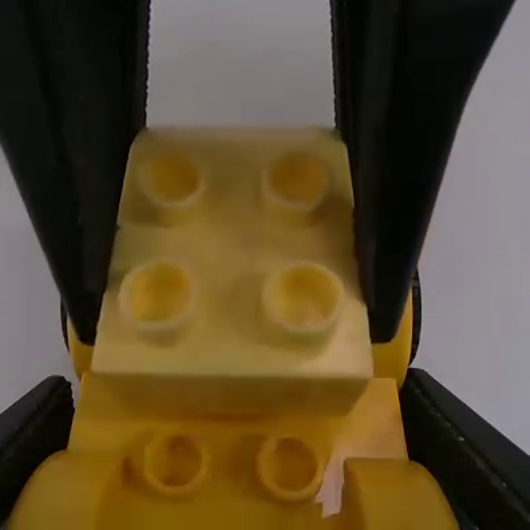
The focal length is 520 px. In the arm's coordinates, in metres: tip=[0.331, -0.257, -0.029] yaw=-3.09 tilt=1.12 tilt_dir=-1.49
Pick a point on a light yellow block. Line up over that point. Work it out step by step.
Light yellow block: pixel (224, 208)
Spot straight below the gripper: (233, 403)
Offset right in the image ≈ 0.002 m
Offset up in the image ≈ 0.015 m
Image right, in the arm's axes = (cos(yaw), sin(yaw)) = (cos(-3.09), sin(-3.09)) = (-0.999, -0.052)
Image up, in the arm's axes = (-sin(yaw), cos(yaw)) = (0.052, -0.999)
Move = offset right × image right + offset up × image up = 0.002 × (-0.999, -0.052) + 0.015 × (0.052, -0.999) = (-0.001, -0.015) m
New position = tip + move = (0.331, -0.257) + (-0.001, -0.015) = (0.330, -0.272) m
Length of the move = √((-0.001)² + (-0.015)²) = 0.015 m
Lined up already (within 0.02 m)? 0.015 < 0.02, so yes
